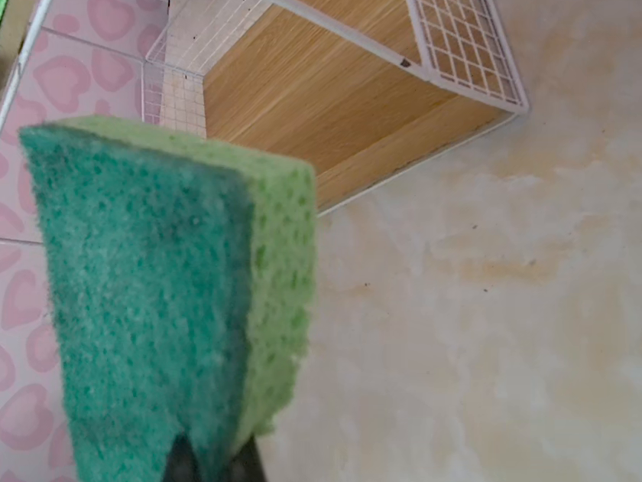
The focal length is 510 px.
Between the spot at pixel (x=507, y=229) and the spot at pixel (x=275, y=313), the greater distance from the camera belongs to the spot at pixel (x=507, y=229).
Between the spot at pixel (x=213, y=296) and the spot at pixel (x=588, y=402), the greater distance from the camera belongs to the spot at pixel (x=588, y=402).
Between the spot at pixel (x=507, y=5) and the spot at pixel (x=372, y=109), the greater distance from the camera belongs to the spot at pixel (x=372, y=109).
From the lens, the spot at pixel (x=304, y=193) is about 84 mm away.
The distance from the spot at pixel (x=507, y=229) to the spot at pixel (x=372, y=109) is 111 mm.
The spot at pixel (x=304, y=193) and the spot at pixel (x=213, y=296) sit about 21 mm from each other.
